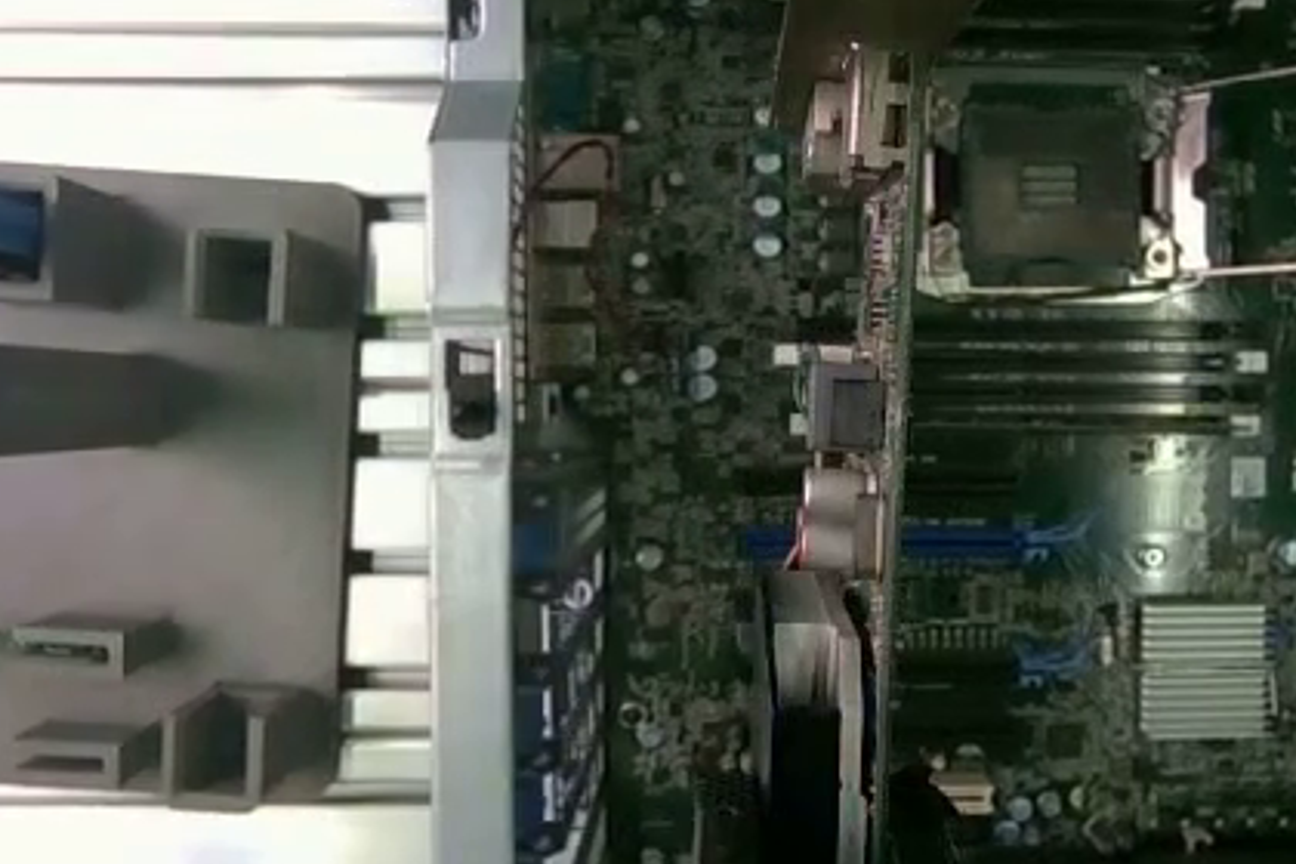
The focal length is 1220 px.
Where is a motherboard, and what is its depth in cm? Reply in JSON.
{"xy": [1167, 612], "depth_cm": 39.5}
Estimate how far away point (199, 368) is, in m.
0.40
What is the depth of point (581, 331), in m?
0.38
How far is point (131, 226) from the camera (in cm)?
40.1
